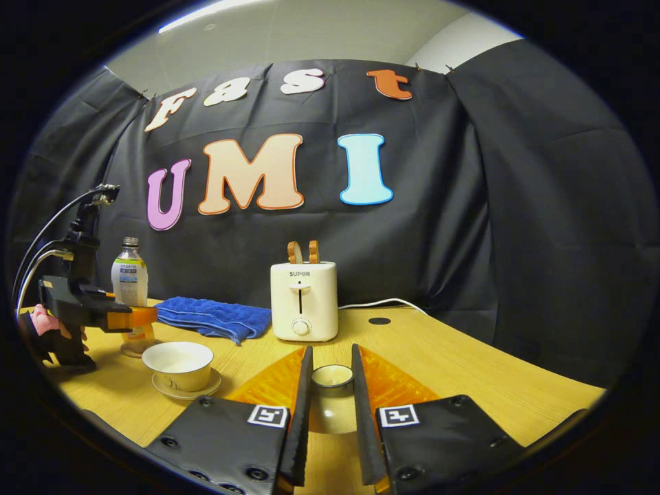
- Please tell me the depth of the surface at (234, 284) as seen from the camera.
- 28.5 in
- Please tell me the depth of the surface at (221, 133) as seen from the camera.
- 27.8 in
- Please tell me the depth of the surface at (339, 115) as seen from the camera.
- 28.5 in
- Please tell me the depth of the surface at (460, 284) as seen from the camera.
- 27.0 in
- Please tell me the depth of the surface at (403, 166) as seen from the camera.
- 27.7 in
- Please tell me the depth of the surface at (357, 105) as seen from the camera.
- 28.5 in
